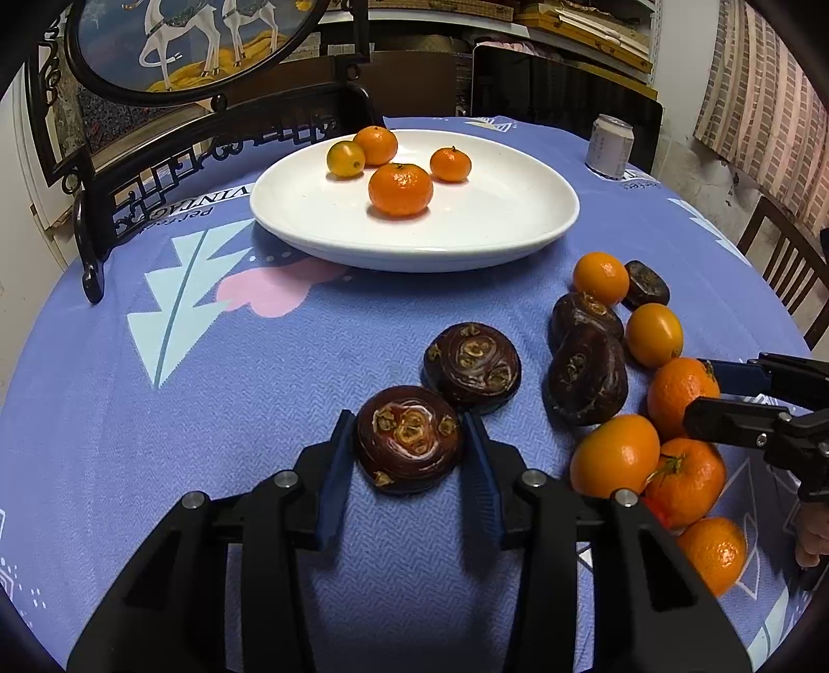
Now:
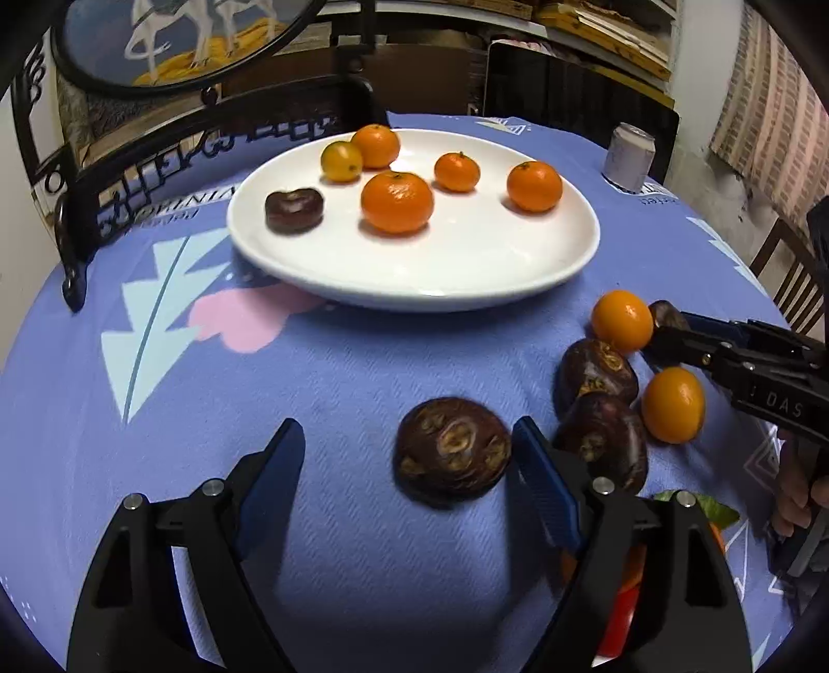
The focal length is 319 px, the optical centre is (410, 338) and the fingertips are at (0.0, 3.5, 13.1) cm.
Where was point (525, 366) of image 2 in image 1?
[521, 316]
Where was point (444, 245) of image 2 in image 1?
[444, 221]
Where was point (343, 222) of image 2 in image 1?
[352, 210]
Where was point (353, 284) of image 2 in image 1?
[369, 246]
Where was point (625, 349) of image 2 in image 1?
[607, 299]
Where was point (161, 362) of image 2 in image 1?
[192, 332]
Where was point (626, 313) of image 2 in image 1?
[604, 271]
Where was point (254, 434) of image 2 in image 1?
[290, 378]
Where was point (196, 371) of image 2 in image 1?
[228, 334]
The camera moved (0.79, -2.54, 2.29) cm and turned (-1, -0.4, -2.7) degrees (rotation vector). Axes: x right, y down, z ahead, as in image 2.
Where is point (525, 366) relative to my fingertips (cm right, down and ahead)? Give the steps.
Same point in image 1: (521, 316)
Lens distortion: small
Without the rotation = (521, 316) rotated by (1, 0.4, 2.7) degrees = (525, 316)
Disparity in y = 316 - 366 = -50 px
Pixels from centre = 316 - 338 = -22 px
Depth = (focal length * move down - pixels from centre * move ahead) / disparity = (319 * (-2.54) - (-22) * 2.29) / (-50) = (-810.26 - (-50.38)) / (-50) = -759.88 / (-50) = 15.2 cm
Right of the camera: about 5.7 cm
Down from the camera: about 1.4 cm
Offset = (right, down, depth) - fingertips = (5.7, 1.4, 15.2) - (0.0, 3.5, 13.1) = (5.7, -2.1, 2.1) cm
Would closing now pinch that exact spot? no
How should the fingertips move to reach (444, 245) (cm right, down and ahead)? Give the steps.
Same point in image 1: (444, 221)
Lens distortion: too large to triangulate
Depth: about 19.3 cm
Right of the camera: about 2.1 cm
Down from the camera: about -5.8 cm
Offset = (right, down, depth) - fingertips = (2.1, -5.8, 19.3) - (0.0, 3.5, 13.1) = (2.1, -9.3, 6.2) cm
Would closing now pinch that exact spot? no
